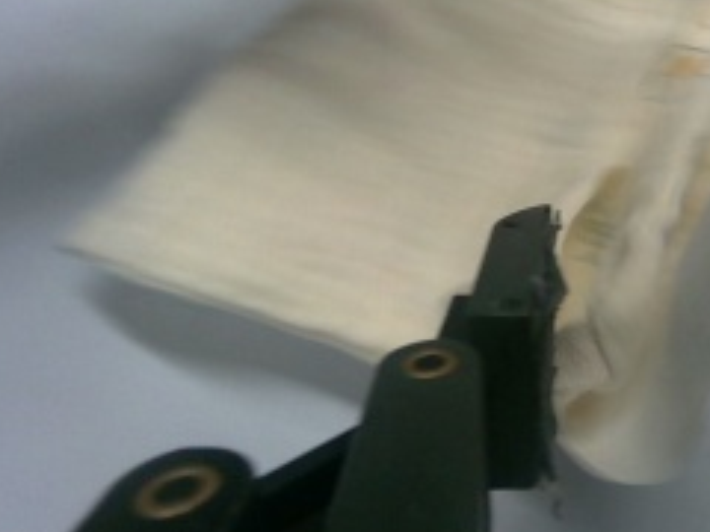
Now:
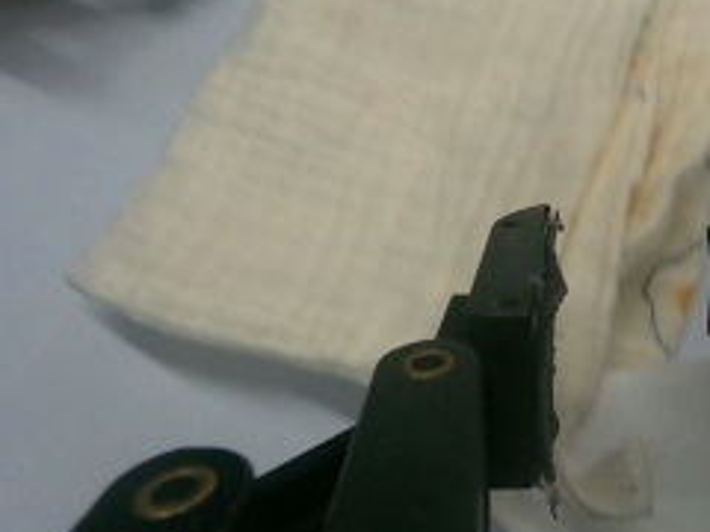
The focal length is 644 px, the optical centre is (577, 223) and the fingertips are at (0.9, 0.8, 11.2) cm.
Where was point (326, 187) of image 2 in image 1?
[341, 170]
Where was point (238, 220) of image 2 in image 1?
[249, 193]
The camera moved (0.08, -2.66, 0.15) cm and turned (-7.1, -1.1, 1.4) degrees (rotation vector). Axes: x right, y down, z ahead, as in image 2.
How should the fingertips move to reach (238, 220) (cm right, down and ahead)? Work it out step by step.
Same point in image 1: (249, 193)
Lens distortion: small
Corrected for the turn = (249, 193) rotated by (7.1, 1.1, -1.4) degrees = (259, 121)
Shift in y = 121 - 220 = -99 px
Pixels from centre = 121 - 223 = -102 px
Depth = (focal length * move down - pixels from centre * move ahead) / shift = (644 * (-2.66) - (-102) * 0.15) / (-99) = (-1713.04 - (-15.3)) / (-99) = -1697.74 / (-99) = 17.1 cm
Right of the camera = (x - centre x) * depth / focal length = (238 - 577) * 17.1 / 644 = -9.0 cm
Down from the camera = (y - centre y) * depth / focal length = (220 - 223) * 17.1 / 644 = -0.1 cm
From the fingertips = (right, down, depth) - fingertips = (-9.0, -0.1, 17.1) - (0.9, 0.8, 11.2) = (-9.9, -0.9, 5.9) cm
Is that point where the fingertips would close? no
